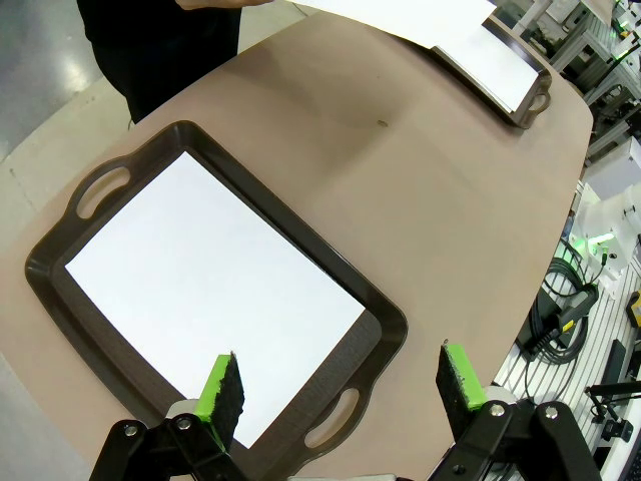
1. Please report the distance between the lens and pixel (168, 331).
14.4 inches
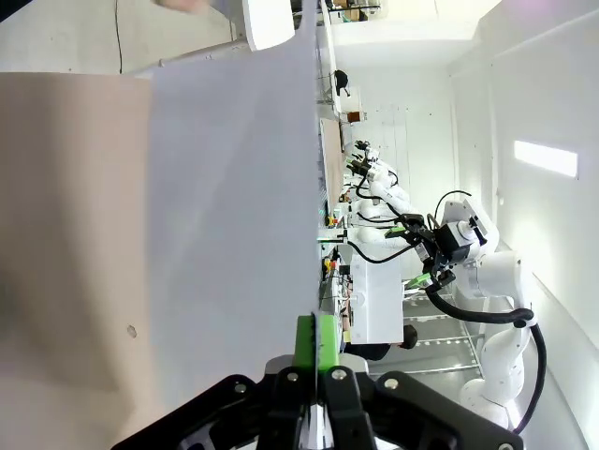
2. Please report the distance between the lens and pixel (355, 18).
149.1 inches
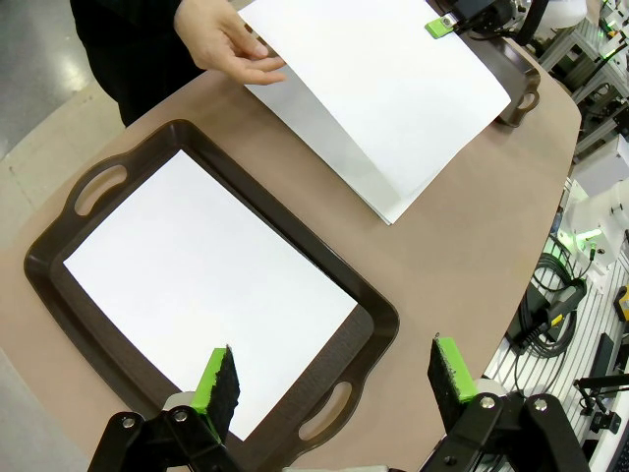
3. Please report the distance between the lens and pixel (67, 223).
14.0 inches
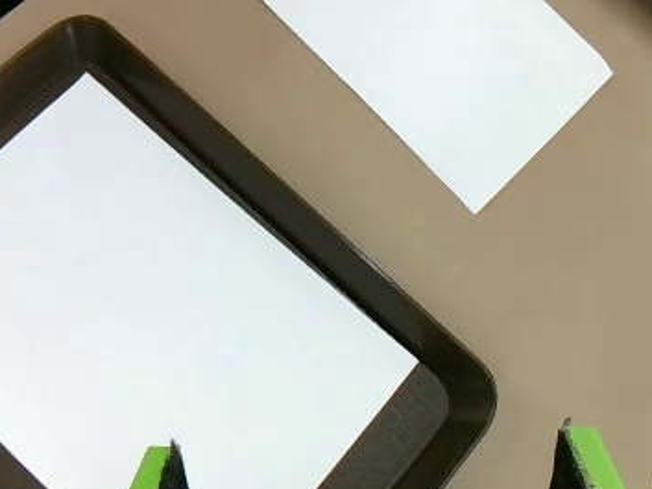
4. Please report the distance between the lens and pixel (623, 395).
17.9 inches
